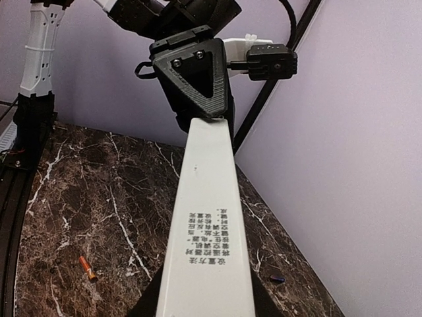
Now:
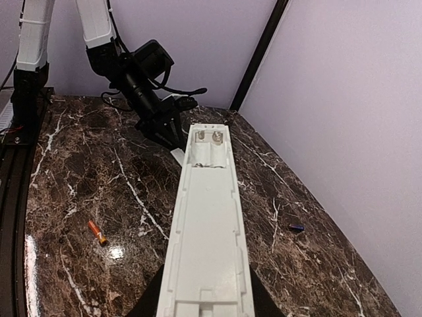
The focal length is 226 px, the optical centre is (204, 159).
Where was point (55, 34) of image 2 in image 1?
[66, 62]
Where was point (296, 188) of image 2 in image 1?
[281, 240]
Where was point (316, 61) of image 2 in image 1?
[312, 117]
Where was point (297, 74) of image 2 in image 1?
[293, 129]
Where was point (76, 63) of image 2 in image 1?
[83, 93]
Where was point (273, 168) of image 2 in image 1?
[261, 219]
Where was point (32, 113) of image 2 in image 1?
[35, 139]
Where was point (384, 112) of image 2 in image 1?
[372, 172]
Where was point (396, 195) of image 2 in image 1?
[378, 252]
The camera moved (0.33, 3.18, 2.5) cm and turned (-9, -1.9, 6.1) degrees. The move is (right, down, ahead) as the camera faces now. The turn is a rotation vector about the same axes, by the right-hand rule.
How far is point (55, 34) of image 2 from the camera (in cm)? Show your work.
In image 1: (66, 62)
Lens distortion: too large to triangulate
Estimated depth ≈ 48.6 cm
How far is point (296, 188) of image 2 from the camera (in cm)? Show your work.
In image 1: (281, 240)
Lens distortion: too large to triangulate
Estimated depth ≈ 61.7 cm
